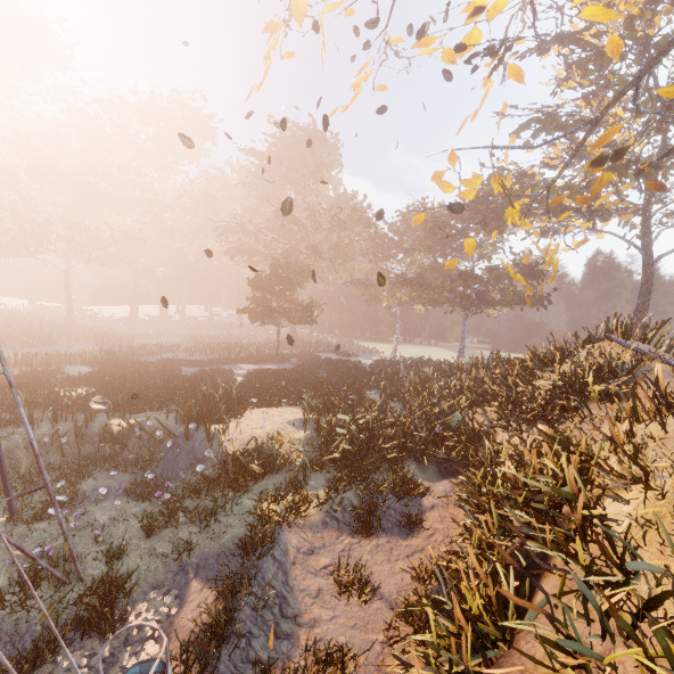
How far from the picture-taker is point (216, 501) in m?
9.73

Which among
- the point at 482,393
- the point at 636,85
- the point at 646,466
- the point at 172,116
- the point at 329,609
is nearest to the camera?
the point at 646,466

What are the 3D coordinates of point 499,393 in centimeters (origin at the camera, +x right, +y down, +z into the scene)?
(670, 233, 1495)

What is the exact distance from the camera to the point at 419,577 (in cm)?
744

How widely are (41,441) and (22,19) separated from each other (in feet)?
193

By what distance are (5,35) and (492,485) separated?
234 feet

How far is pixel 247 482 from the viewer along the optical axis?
10.5 meters

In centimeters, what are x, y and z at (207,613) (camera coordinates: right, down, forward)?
(-231, 494, 642)

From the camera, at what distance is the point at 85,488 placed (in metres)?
10.3

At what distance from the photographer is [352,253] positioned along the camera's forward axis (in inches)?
1876

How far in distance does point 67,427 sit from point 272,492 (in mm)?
8532

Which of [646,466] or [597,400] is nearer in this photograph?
[646,466]

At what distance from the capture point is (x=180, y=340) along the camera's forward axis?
51.9 m

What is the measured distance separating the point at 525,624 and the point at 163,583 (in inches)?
261

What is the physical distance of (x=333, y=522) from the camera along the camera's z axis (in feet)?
31.1

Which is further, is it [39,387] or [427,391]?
[39,387]

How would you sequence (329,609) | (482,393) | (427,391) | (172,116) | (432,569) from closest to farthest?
(329,609) < (432,569) < (482,393) < (427,391) < (172,116)

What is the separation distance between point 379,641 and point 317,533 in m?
3.12

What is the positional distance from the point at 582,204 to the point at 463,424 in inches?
373

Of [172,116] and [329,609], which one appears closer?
[329,609]

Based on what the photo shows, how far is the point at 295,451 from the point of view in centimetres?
1297

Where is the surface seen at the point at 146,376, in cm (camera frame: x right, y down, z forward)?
(-1228, 254, 2348)

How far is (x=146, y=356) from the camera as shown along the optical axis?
105 ft
